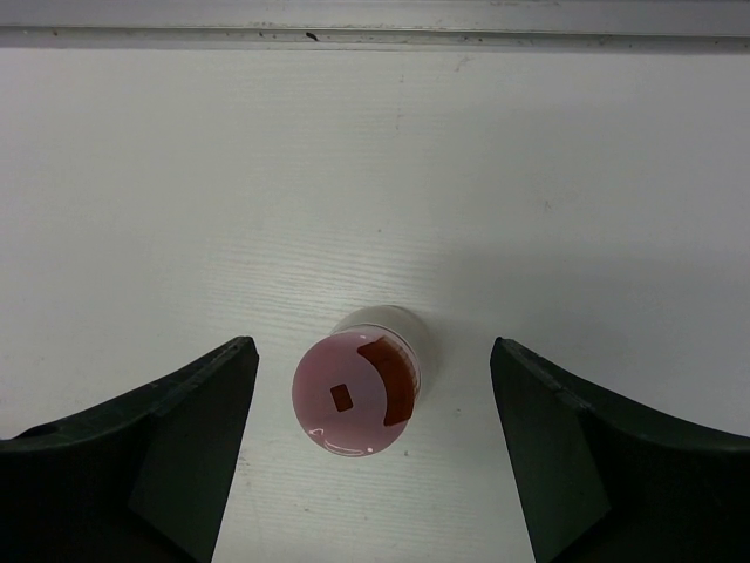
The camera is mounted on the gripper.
- Tell me the distance between the camera and the pink-capped bottle at x=354, y=393.
[A] 36.5 centimeters
[B] 17.3 centimeters
[C] 77.2 centimeters
[D] 163.4 centimeters
- B
